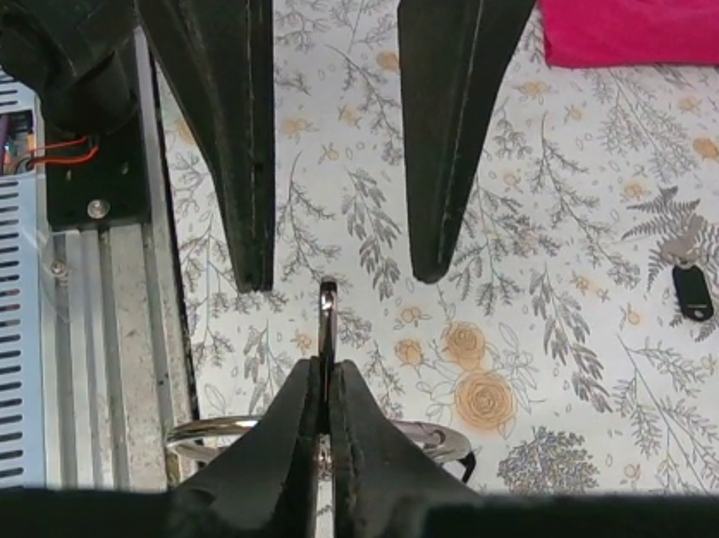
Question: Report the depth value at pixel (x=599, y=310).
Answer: 474mm

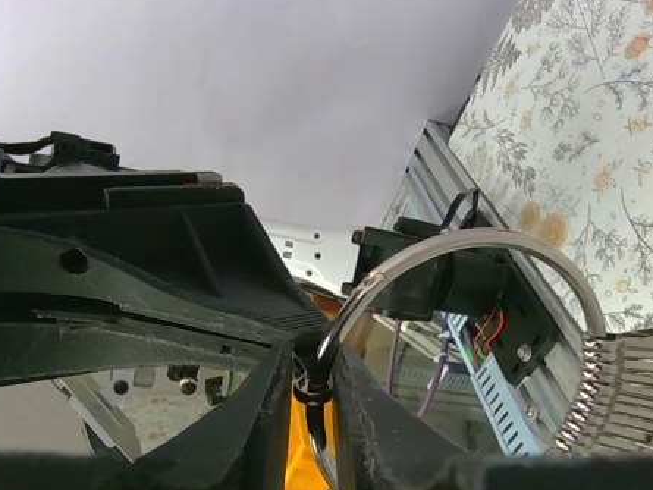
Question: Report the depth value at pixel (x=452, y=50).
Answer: 736mm

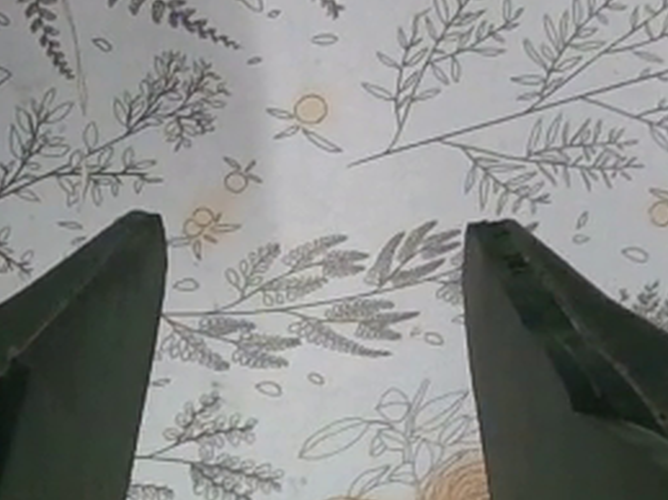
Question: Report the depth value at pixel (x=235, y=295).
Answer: 273mm

